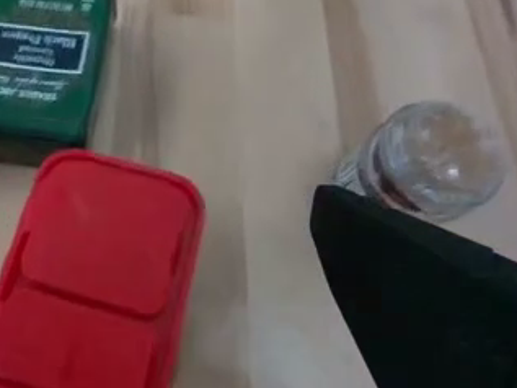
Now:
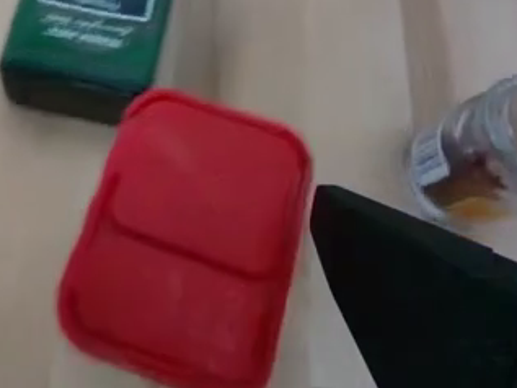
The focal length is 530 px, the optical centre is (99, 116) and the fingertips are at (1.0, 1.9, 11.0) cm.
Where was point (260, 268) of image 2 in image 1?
[151, 310]
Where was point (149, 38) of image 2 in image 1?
[82, 89]
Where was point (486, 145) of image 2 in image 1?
[389, 172]
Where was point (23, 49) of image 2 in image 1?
out of view
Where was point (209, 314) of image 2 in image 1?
[107, 355]
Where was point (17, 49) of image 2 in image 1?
out of view
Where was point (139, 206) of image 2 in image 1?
[46, 260]
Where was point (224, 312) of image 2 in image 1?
[119, 352]
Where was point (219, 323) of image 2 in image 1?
[115, 363]
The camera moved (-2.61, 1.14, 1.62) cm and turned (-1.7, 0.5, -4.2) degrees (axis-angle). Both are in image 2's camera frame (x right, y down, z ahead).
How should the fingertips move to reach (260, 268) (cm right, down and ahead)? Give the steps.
In image 1: (151, 310)
Lens distortion: small
With the camera's turn undone = (151, 310) rotated by (1.7, -0.5, 4.2) degrees = (132, 295)
Parallax in x = 132 - 260 = -128 px
Pixels from centre = 132 - 99 = 33 px
Depth = (focal length * move right - pixels from centre * move ahead) / parallax = (530 * (-2.61) - 33 * 1.62) / (-128) = (-1383.3 - 53.46) / (-128) = -1436.76 / (-128) = 11.2 cm
Right of the camera = (x - centre x) * depth / focal length = (260 - 99) * 11.2 / 530 = 3.4 cm
Down from the camera = (y - centre y) * depth / focal length = (268 - 116) * 11.2 / 530 = 3.2 cm
Offset = (right, down, depth) - fingertips = (3.4, 3.2, 11.2) - (1.0, 1.9, 11.0) = (2.4, 1.3, 0.2) cm
Is that point where the fingertips would close? maybe
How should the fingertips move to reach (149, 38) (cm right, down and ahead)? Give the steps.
In image 1: (82, 89)
Lens distortion: small
With the camera's turn undone = (82, 89) rotated by (1.7, -0.5, 4.2) degrees = (80, 72)
Parallax in x = 80 - 149 = -69 px
Pixels from centre = 80 - 99 = -19 px
Depth = (focal length * move right - pixels from centre * move ahead) / parallax = (530 * (-2.61) - (-19) * 1.62) / (-69) = (-1383.3 - (-30.78)) / (-69) = -1352.52 / (-69) = 19.6 cm
Right of the camera = (x - centre x) * depth / focal length = (149 - 99) * 19.6 / 530 = 1.8 cm
Down from the camera = (y - centre y) * depth / focal length = (38 - 116) * 19.6 / 530 = -2.9 cm
Offset = (right, down, depth) - fingertips = (1.8, -2.9, 19.6) - (1.0, 1.9, 11.0) = (0.8, -4.8, 8.6) cm
Is that point where the fingertips would close? no
